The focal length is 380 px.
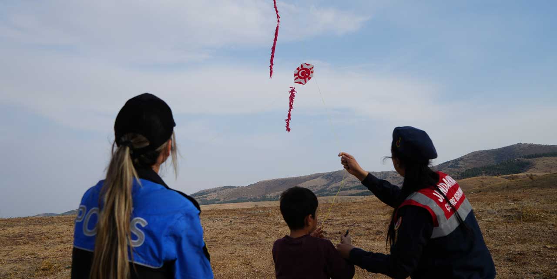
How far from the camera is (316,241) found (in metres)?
2.54

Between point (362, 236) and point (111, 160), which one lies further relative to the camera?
point (362, 236)

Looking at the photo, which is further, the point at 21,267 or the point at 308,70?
the point at 21,267

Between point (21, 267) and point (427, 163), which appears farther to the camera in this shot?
point (21, 267)

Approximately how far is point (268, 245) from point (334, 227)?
9.04ft

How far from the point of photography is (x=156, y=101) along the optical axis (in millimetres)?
1675

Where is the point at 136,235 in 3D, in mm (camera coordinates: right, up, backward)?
(-536, -363, -1458)

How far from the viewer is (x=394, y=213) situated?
2.20 meters

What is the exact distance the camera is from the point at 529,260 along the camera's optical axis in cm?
607

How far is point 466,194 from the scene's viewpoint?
19734 millimetres

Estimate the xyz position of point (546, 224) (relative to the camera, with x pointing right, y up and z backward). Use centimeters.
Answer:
(589, -186, -847)

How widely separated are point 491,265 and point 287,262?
1.21 metres

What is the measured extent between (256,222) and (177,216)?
11811mm

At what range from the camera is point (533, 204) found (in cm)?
1128

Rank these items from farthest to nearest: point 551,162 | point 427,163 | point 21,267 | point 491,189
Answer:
point 551,162 → point 491,189 → point 21,267 → point 427,163

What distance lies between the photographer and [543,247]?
22.0 feet

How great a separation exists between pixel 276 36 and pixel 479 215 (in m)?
7.64

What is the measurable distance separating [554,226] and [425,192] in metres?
8.18

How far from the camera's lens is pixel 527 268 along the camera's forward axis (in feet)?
18.9

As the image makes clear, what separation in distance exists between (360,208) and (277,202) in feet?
52.6

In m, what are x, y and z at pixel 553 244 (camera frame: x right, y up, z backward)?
(4.90, -1.87, -6.86)

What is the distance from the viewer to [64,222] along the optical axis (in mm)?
15547

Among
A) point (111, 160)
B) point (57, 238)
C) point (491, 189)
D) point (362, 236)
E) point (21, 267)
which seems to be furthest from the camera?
point (491, 189)
